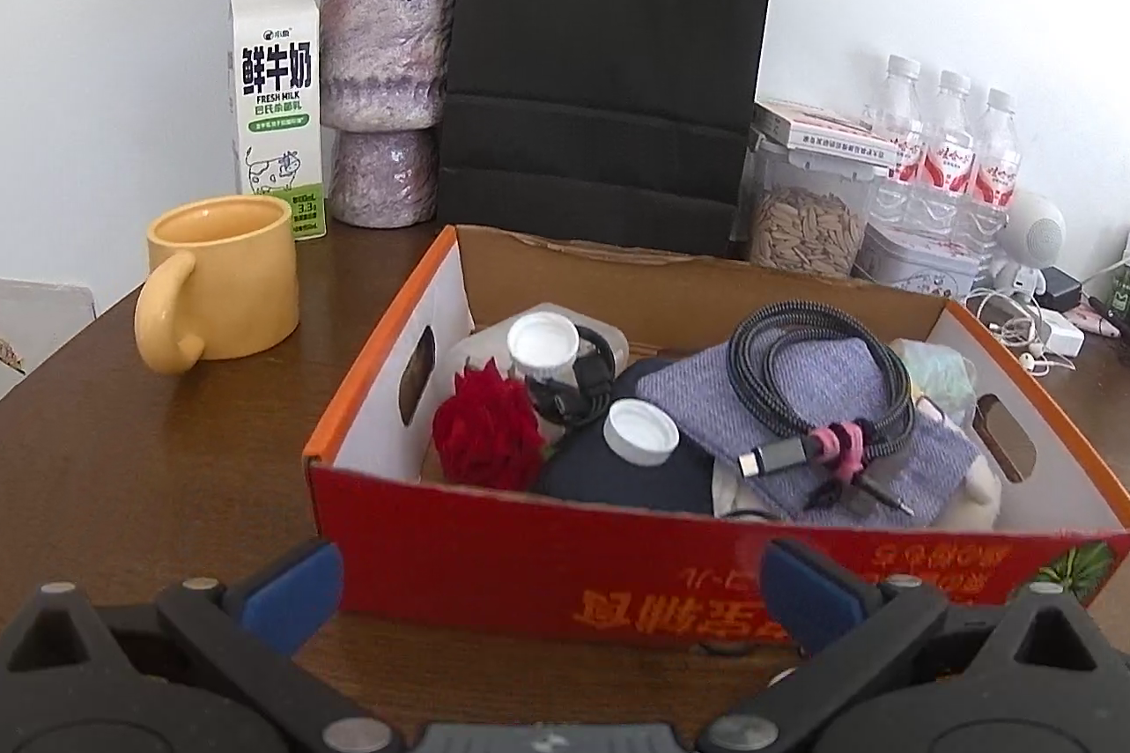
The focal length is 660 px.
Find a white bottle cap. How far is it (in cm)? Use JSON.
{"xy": [641, 434], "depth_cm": 25.7}
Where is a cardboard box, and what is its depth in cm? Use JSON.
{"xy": [431, 554], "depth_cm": 20.0}
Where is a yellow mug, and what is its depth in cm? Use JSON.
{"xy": [220, 287], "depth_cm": 33.9}
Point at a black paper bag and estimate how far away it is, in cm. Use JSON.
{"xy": [611, 10], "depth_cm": 46.6}
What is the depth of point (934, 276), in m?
0.517
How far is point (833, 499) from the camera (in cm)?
24.4
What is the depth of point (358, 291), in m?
0.462
